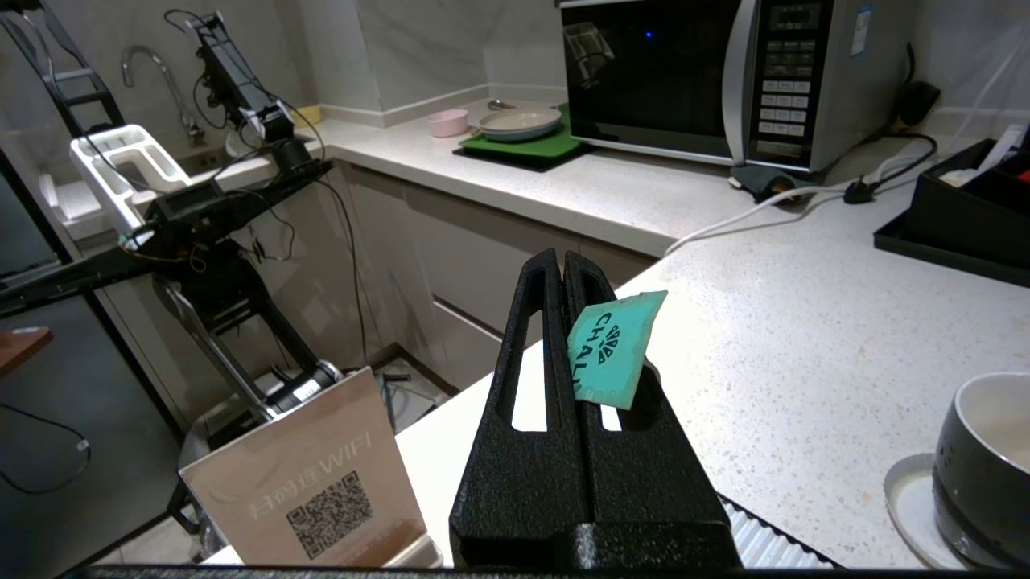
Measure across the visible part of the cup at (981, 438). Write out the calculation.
True span ≈ 9.5 cm
Opposite edges: (981, 375), (981, 544)
Span in the image = 544 - 375 = 169 px
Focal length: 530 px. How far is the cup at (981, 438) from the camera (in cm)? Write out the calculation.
Distance = focal length · true span / span in the image = 530 · 9.5 / 169 = 29.8 cm
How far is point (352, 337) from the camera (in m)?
1.75
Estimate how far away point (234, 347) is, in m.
1.45
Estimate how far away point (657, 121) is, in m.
0.91
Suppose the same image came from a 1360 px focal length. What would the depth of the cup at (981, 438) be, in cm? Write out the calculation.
Distance = focal length · true span / span in the image = 1360 · 9.5 / 169 = 76.4 cm
